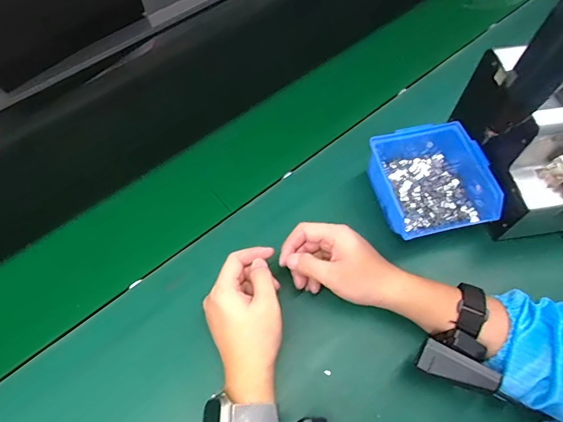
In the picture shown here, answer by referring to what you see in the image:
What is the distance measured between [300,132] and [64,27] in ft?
2.147

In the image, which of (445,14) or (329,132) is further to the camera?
(329,132)

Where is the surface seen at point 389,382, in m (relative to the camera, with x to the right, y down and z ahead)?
(0.115, 0.182, 0.408)

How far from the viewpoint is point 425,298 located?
38.5 cm

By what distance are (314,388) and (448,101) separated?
0.422m

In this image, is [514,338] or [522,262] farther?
[522,262]

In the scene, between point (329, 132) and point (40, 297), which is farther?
point (329, 132)

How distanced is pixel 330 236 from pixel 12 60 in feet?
2.566

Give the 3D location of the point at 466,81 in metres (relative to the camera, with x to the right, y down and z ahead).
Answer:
(0.240, -0.169, 0.500)

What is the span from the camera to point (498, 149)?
439mm

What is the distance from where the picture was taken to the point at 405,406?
1.297 ft

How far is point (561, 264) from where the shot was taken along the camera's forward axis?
476mm

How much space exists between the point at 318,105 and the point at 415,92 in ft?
1.978

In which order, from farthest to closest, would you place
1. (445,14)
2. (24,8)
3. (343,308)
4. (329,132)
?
(329,132) → (445,14) → (24,8) → (343,308)

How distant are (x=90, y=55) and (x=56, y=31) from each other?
2.84 inches

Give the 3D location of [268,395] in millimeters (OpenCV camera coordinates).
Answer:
(-12, 168, 350)

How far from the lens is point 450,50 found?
37.07 inches

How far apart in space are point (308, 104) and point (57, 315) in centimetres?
83.8

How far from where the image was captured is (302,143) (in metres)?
1.192

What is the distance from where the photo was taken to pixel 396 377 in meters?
0.411

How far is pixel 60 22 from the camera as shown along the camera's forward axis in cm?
77.3

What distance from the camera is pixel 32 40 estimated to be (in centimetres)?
77.5

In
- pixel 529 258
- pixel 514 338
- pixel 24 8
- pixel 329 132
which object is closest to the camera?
pixel 514 338
